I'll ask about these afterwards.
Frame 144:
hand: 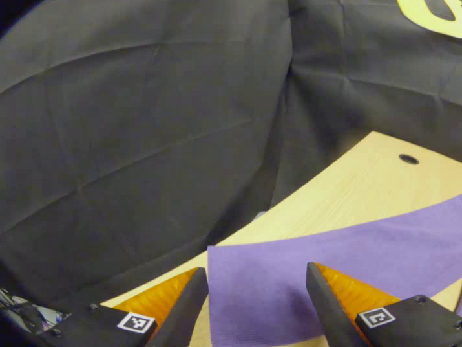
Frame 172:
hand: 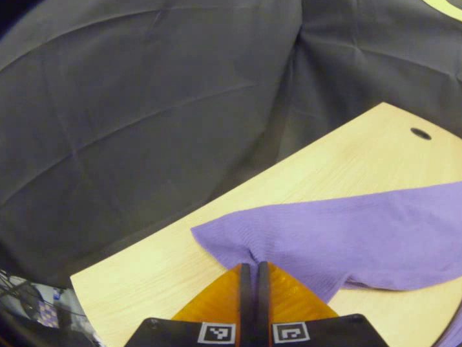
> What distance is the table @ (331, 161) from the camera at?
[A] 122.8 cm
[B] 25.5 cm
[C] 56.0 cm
[B]
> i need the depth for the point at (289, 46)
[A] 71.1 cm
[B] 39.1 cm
[A]
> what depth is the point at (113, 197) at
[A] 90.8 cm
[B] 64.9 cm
[B]
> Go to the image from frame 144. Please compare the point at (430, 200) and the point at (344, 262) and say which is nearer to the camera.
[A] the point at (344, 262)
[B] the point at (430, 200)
[A]
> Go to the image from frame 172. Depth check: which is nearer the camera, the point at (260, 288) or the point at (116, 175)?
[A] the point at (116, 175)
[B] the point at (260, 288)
[B]
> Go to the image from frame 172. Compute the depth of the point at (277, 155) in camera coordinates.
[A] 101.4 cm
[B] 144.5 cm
[A]
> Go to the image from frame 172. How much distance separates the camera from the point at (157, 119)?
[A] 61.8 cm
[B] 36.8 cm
[A]
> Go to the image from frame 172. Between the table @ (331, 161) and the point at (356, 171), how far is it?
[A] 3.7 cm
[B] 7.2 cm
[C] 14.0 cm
[A]
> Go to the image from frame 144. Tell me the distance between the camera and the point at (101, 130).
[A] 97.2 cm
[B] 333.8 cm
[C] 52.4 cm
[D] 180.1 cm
[C]
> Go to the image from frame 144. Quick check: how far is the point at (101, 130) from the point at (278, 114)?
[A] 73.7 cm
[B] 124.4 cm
[A]
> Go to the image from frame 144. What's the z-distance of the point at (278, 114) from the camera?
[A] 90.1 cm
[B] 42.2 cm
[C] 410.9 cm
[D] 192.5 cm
[A]
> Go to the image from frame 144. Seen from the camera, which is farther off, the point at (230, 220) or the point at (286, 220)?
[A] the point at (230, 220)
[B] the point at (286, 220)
[A]
